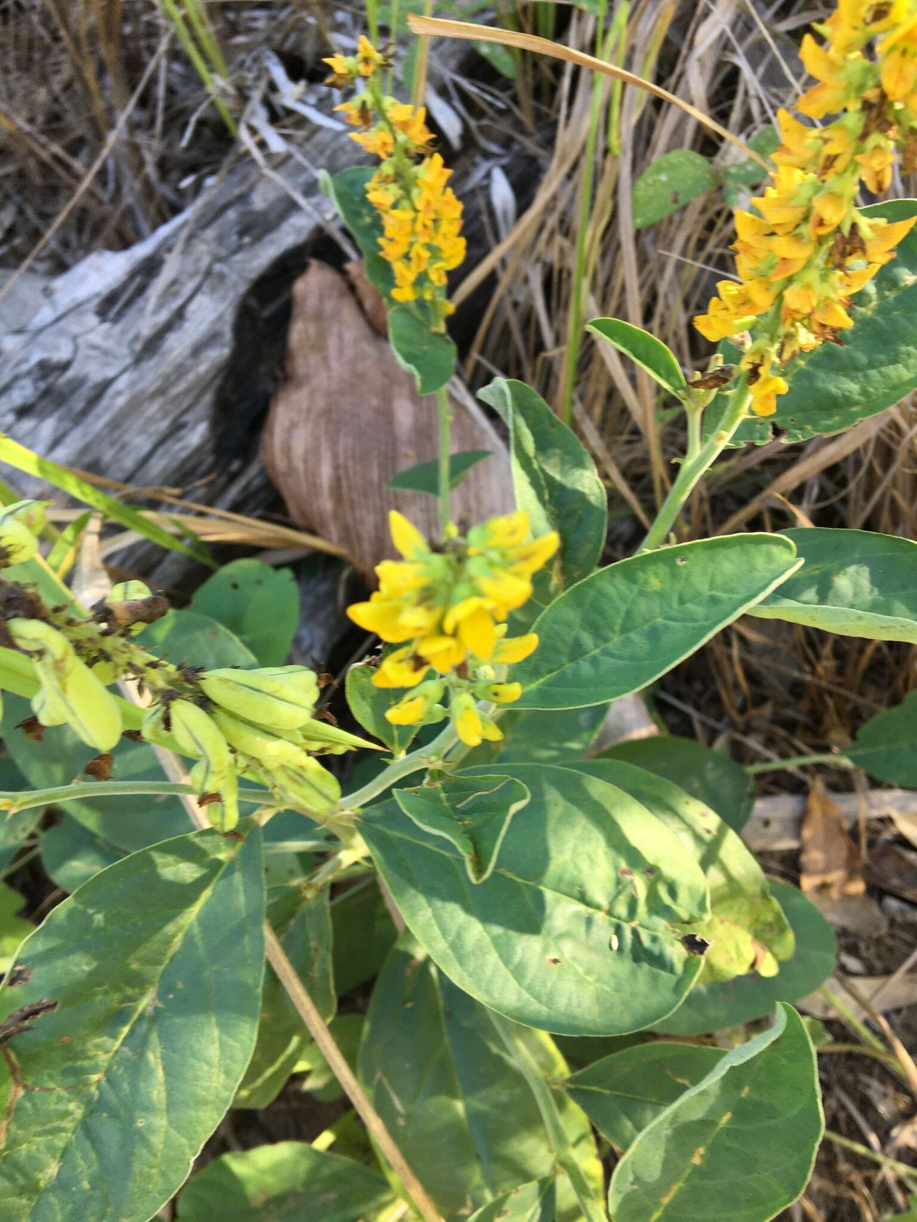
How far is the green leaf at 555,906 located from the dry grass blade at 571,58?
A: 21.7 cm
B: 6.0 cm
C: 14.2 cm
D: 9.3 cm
A: 21.7 cm

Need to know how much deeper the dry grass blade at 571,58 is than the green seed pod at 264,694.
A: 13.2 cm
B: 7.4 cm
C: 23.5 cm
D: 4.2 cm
B: 7.4 cm

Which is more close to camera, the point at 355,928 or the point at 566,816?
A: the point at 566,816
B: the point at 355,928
A: the point at 566,816

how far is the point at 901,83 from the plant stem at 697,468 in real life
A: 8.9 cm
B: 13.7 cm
A: 8.9 cm

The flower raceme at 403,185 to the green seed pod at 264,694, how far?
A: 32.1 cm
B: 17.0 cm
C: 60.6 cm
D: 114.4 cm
B: 17.0 cm

